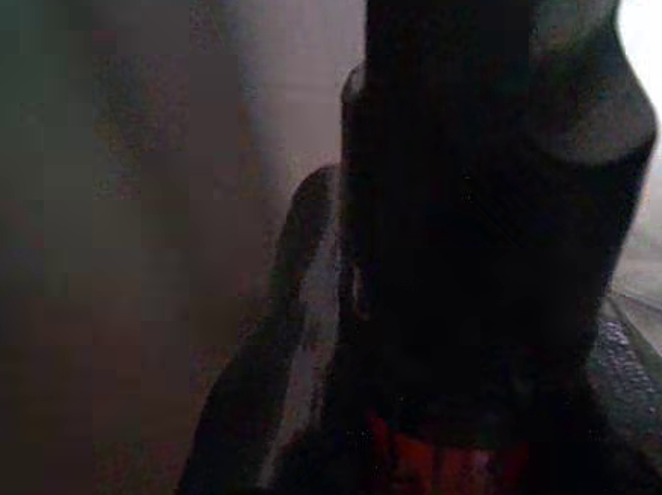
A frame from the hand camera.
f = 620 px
Input: What distance is pixel x=390, y=445 from the camera at? No need to be exact.
Output: 7cm
Input: Judge whether pixel x=326, y=315 lies more than 10cm away from the camera. Yes or no?
Output: no
Input: Based on this photo, what's the distance between pixel x=326, y=315 and pixel x=503, y=442? No need to be exact.
Output: 2cm
Input: distance from camera to pixel x=323, y=395? No need to be exact.
Output: 6cm
Input: If I'm looking through this camera, how far away is pixel x=391, y=427? No need to be exact.
Output: 7cm
Input: Find the real distance, not the image one, between pixel x=658, y=395 and pixel x=391, y=427. No need to be exact.
Output: 3cm
